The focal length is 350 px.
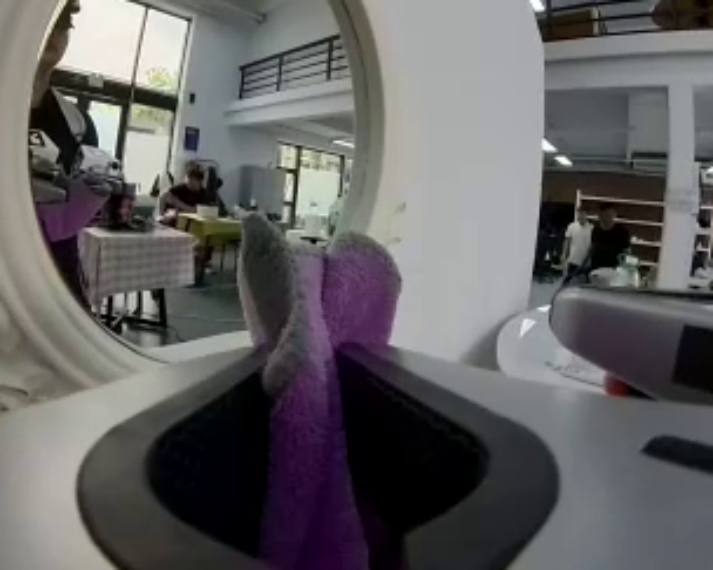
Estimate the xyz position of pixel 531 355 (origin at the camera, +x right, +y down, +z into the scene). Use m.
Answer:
(0.509, 0.222, 1.045)

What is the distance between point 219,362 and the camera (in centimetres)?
9.5

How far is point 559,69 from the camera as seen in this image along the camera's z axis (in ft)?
8.88

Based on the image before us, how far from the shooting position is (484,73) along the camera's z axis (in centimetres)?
79.9

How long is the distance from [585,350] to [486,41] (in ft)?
3.14

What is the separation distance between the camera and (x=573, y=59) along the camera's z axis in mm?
2586

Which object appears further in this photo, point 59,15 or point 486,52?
point 486,52

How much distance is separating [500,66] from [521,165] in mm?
436

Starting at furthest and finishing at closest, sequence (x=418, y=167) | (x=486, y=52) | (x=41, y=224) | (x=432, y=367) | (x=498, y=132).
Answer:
(x=498, y=132) > (x=486, y=52) > (x=418, y=167) > (x=41, y=224) > (x=432, y=367)

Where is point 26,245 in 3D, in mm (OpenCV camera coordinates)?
(-245, -13, 202)

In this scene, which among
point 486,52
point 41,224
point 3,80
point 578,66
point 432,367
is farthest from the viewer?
point 578,66

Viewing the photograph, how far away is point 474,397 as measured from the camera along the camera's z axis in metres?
0.08

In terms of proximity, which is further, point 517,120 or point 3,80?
point 517,120

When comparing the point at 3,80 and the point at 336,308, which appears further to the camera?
the point at 3,80

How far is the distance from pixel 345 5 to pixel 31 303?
52.6 cm

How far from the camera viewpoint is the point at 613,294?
5.69 inches

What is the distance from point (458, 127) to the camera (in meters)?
0.72

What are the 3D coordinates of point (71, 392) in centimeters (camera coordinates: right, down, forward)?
(-23.9, 11.0, 26.0)

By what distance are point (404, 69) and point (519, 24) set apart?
944 mm

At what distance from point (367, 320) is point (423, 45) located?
0.62m

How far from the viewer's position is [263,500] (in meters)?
0.10

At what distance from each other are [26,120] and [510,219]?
4.263 feet

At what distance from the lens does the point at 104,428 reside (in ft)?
0.20
